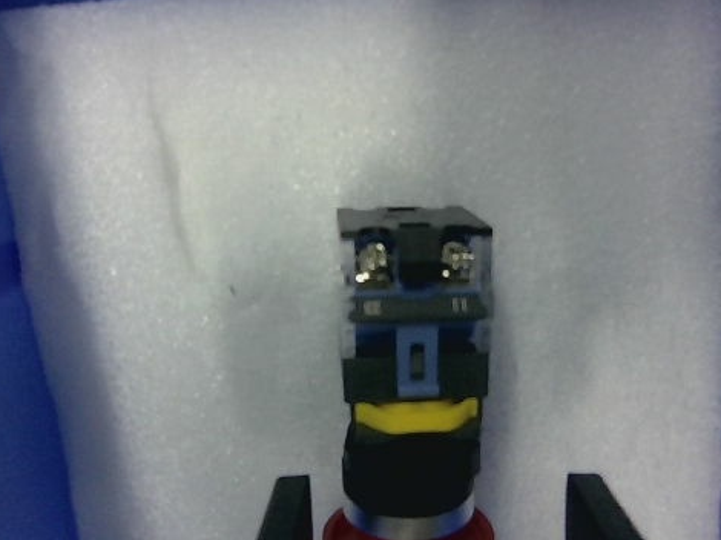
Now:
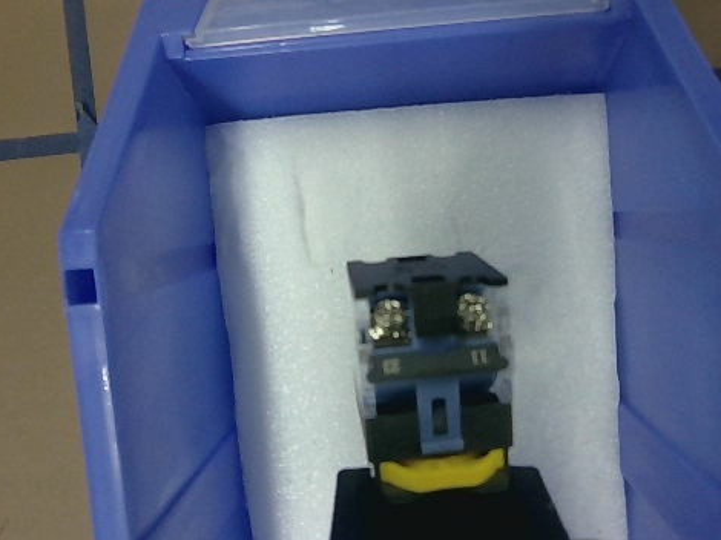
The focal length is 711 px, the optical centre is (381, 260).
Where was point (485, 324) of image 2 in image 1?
moved
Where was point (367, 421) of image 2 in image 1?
moved
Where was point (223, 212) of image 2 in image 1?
[23, 183]
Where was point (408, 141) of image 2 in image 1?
[366, 47]
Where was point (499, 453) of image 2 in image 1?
moved
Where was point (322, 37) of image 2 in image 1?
out of view
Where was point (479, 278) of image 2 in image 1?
moved
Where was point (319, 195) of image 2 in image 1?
[203, 150]
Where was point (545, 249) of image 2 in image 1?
[610, 241]
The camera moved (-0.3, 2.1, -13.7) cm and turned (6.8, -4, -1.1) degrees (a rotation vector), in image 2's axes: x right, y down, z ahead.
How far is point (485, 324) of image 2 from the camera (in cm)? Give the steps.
Same point in image 1: it moved, so can't triangulate
Depth by eye ≈ 14.8 cm
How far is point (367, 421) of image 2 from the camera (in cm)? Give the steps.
Same point in image 1: it moved, so can't triangulate
Depth by eye ≈ 14.4 cm
